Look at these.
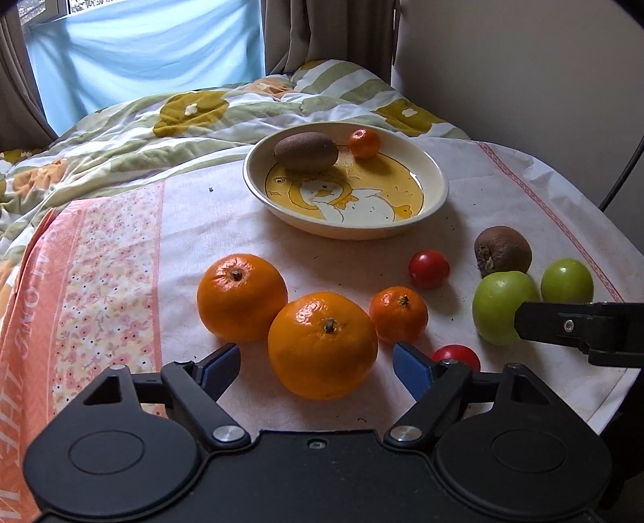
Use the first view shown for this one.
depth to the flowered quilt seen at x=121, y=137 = 740 millimetres.
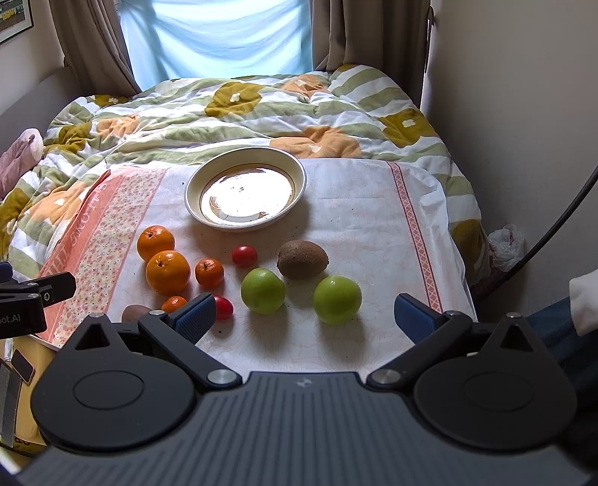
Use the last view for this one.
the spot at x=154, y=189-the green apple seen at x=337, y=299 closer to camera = The green apple seen at x=337, y=299.
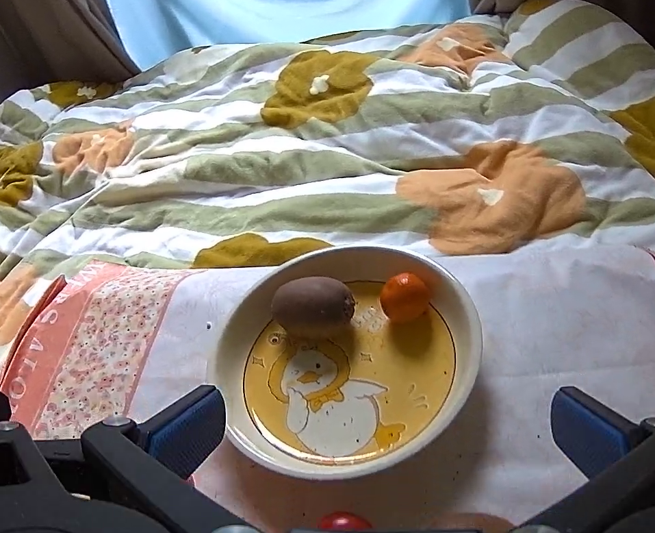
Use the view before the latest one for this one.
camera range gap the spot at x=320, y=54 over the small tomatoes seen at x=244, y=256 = 876 millimetres.
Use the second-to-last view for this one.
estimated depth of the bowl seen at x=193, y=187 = 443 millimetres.
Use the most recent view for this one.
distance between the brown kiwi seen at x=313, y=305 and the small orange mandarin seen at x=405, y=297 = 68 millimetres.
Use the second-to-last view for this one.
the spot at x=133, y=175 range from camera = 520 millimetres.
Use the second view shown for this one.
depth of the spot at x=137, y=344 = 77 millimetres.
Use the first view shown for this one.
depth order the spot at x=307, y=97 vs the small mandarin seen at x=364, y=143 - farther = The spot at x=307, y=97.
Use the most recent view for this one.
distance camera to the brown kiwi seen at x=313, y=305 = 378 millimetres.
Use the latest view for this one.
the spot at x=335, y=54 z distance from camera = 1040 millimetres.
